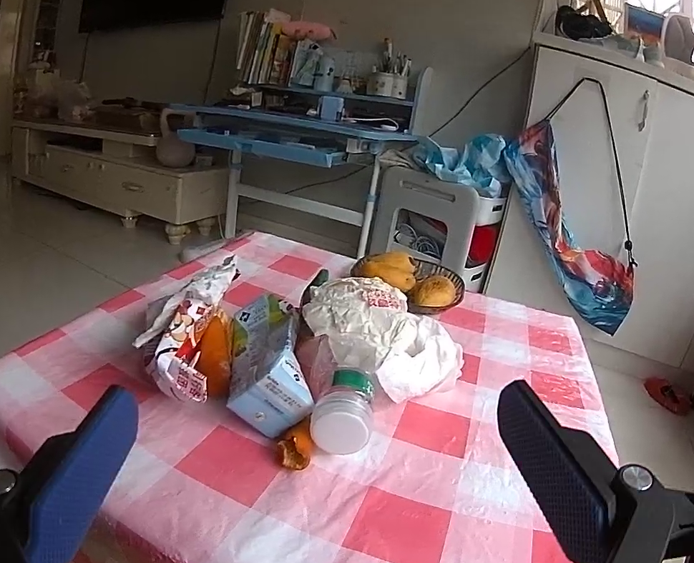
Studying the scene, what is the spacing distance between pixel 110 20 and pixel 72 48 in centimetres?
52.5

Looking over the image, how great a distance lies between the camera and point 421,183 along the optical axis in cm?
134.7

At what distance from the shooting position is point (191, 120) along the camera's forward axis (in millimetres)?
1605

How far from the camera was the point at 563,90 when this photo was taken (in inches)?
44.24

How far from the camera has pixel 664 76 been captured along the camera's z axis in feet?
3.183

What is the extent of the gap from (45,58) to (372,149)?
257.7 centimetres

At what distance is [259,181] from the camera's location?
5.833 feet

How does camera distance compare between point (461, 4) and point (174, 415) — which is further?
point (461, 4)

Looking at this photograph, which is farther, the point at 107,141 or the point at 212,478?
the point at 107,141

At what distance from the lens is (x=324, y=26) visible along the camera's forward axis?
1.528 m

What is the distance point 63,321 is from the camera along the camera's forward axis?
3.478ft

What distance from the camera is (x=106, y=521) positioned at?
0.640 feet

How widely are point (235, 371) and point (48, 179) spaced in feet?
7.642

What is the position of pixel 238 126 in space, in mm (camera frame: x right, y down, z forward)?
(-351, -507, 1349)

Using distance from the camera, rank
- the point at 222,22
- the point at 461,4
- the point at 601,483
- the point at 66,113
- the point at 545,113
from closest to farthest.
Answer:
the point at 601,483
the point at 545,113
the point at 461,4
the point at 222,22
the point at 66,113

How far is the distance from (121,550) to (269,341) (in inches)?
7.23

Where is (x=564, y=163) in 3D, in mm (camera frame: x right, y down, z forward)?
(663, -349, 1182)

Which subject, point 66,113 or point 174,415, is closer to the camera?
point 174,415

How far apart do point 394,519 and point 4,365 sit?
0.310m

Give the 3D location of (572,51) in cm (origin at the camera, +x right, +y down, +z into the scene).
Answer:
(69.3, -68.0, 107.1)

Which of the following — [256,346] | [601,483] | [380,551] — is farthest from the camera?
[256,346]

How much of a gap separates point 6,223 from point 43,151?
59.6 centimetres

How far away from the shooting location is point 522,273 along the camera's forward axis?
4.365 ft
